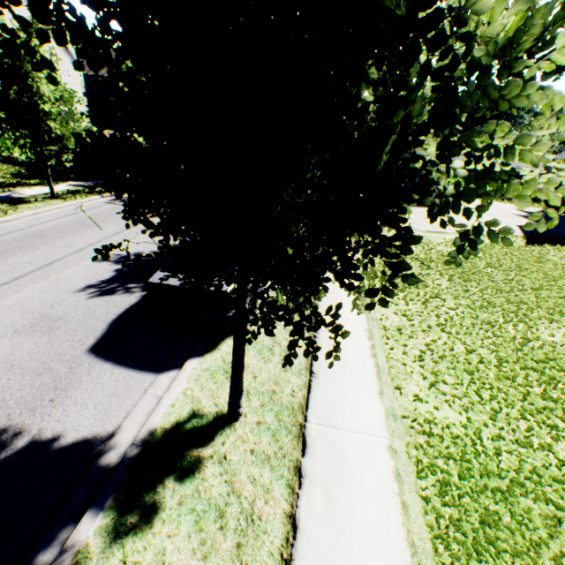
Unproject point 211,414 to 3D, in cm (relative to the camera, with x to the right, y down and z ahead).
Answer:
(-100, 187, 399)

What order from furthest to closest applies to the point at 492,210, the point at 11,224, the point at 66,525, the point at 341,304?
1. the point at 492,210
2. the point at 11,224
3. the point at 66,525
4. the point at 341,304

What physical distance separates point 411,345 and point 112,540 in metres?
5.70

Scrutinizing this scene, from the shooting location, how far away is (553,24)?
1156mm

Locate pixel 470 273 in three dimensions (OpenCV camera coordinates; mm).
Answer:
(6432, -316, 9641)

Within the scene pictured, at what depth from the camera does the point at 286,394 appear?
14.6 ft

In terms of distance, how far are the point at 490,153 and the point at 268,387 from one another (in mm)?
4069

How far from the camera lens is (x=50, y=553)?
8.71 ft

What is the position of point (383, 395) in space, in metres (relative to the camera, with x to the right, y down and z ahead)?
(1.67, 1.86, 4.66)

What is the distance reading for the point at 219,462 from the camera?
11.3 ft

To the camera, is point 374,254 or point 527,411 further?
point 527,411

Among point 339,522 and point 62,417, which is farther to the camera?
point 62,417

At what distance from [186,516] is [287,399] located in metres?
1.89

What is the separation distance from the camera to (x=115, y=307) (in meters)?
6.11

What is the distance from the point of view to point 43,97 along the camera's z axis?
10680 mm

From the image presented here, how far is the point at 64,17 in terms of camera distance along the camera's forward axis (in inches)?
45.5

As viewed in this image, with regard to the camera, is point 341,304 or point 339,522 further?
point 339,522

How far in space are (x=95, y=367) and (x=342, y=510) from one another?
4173 millimetres

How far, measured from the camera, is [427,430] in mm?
4281

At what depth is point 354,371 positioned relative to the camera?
16.7ft

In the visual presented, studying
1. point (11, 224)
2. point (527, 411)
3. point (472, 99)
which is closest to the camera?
point (472, 99)

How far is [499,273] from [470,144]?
34.0ft

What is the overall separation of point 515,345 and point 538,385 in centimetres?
129
